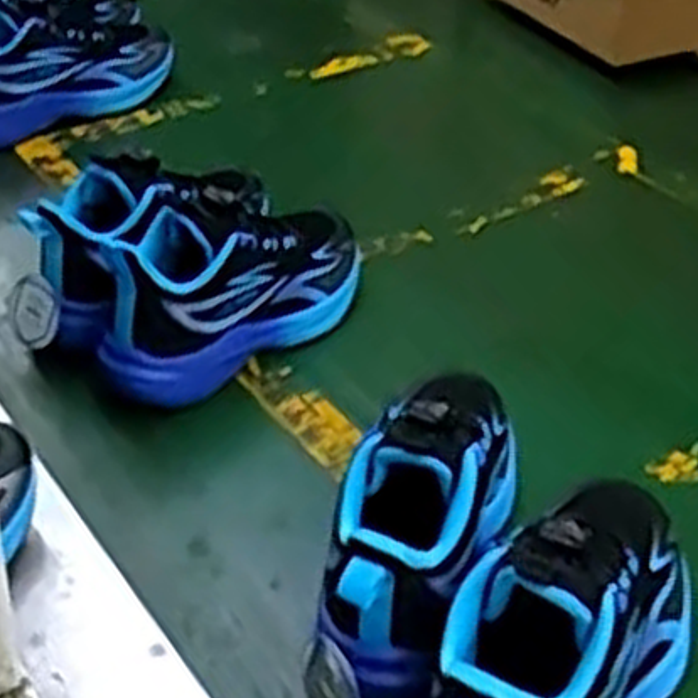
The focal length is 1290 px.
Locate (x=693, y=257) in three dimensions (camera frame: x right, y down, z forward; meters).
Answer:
(0.268, -0.074, 1.042)

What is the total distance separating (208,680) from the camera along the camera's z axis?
0.67 metres

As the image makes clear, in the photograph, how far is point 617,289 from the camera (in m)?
1.02

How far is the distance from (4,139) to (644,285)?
1.794 feet

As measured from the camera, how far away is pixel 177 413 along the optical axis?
84.2 centimetres

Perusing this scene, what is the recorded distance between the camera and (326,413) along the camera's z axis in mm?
850

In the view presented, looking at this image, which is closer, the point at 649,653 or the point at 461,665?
the point at 461,665

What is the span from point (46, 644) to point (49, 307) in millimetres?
271

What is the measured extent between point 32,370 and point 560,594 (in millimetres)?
433

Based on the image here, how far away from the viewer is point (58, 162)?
3.634ft

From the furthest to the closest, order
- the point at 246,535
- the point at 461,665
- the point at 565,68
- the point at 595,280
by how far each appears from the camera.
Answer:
1. the point at 565,68
2. the point at 595,280
3. the point at 246,535
4. the point at 461,665

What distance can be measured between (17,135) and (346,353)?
0.40m

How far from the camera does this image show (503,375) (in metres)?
0.94

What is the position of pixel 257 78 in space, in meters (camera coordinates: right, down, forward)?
(-0.090, -0.266, 1.251)

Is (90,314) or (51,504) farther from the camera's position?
(90,314)

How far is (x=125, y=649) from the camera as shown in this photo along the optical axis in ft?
2.14

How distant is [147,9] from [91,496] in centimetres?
75.0

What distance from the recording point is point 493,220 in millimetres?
1049

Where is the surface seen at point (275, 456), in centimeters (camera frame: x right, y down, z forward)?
(-4.6, 6.5, 81.1)

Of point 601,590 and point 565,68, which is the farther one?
point 565,68

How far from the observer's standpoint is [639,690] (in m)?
0.65

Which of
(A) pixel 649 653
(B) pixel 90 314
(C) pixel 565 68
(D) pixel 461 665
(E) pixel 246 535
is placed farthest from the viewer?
(C) pixel 565 68

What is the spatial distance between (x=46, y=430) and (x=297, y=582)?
0.21 m
